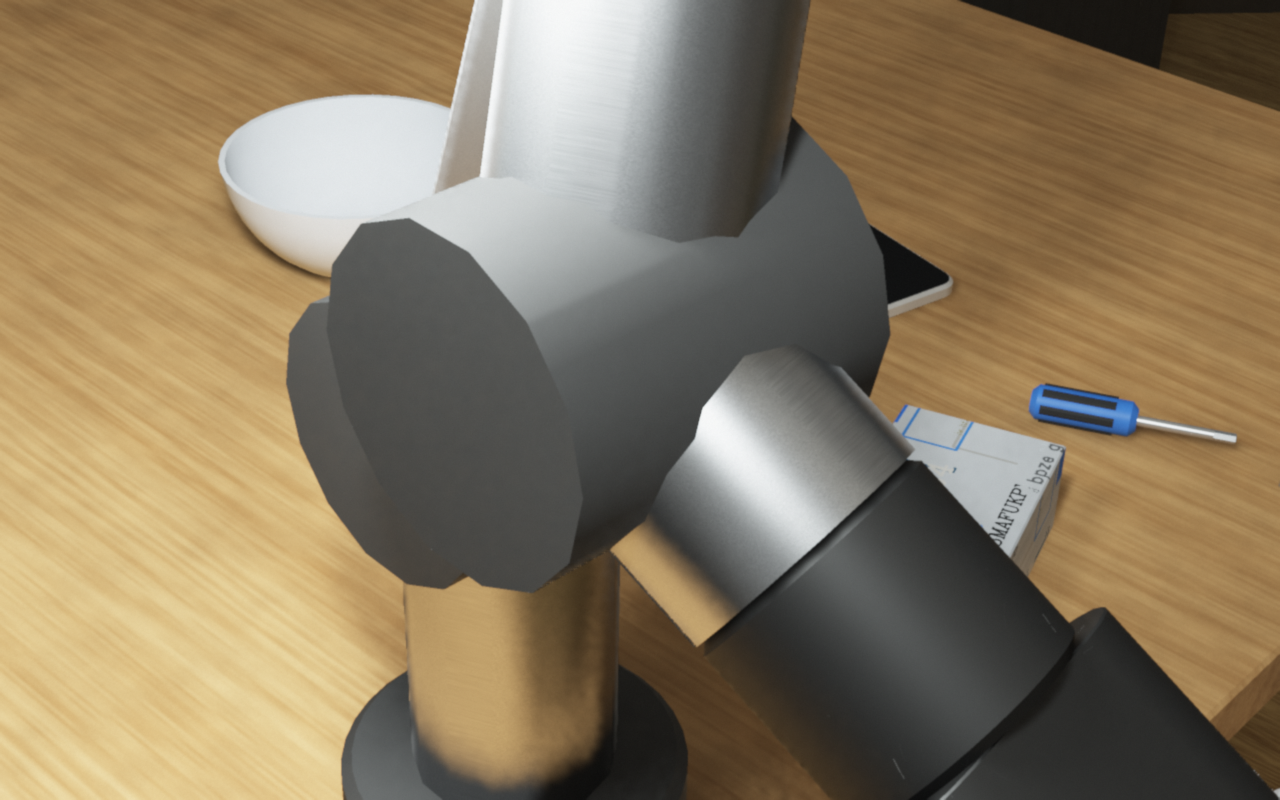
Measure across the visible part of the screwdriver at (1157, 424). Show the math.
True size: about 9.3 cm
Edge pixels: (1030, 400), (1235, 439)
Size in the image = sqrt((1235 - 1030)^2 + (439 - 400)^2) = 209 px
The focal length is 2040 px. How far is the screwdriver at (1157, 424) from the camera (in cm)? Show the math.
Distance from the camera = focal length * true size / size in the image = 2040 * 9.3 / 209 = 90.8 cm
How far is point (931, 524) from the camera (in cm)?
46.2
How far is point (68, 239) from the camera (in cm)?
107.2
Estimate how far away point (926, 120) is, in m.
1.210
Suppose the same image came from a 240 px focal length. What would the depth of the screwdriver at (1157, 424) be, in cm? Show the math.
Distance from the camera = focal length * true size / size in the image = 240 * 9.3 / 209 = 10.7 cm
